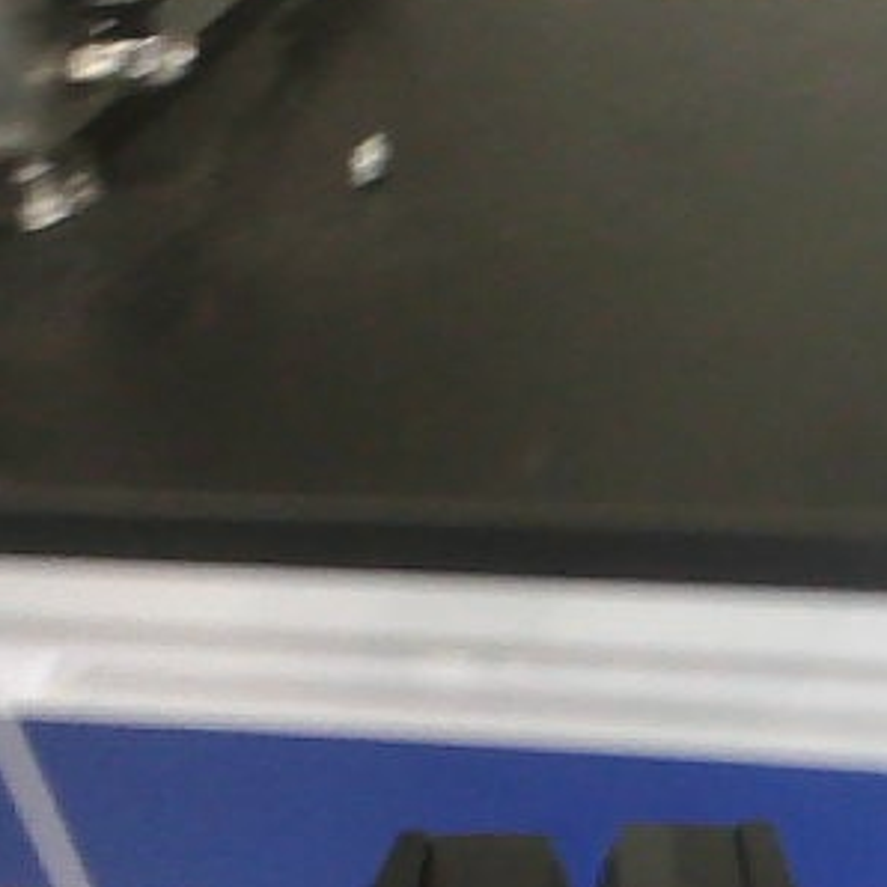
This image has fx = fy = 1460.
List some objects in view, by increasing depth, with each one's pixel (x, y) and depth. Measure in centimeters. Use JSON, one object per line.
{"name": "small silver metal part", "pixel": [144, 61], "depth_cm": 58.4}
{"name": "small silver metal part", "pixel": [370, 162], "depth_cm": 60.8}

